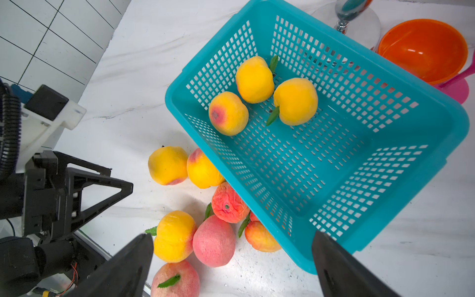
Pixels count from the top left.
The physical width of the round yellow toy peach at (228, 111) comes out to seven centimetres.
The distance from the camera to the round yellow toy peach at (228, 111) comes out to thirty centimetres.
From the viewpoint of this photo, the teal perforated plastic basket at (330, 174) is thirty centimetres away.
